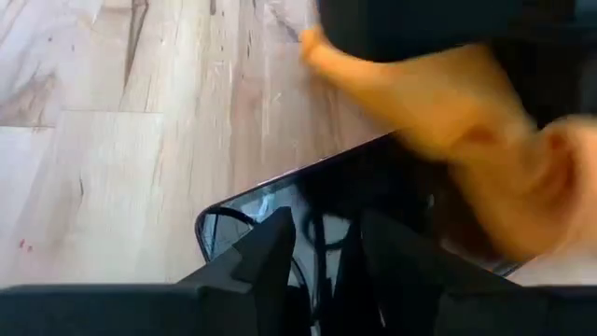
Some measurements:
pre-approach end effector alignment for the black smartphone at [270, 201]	22 mm to the left and 3 mm up.
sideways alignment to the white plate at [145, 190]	Not in the image.
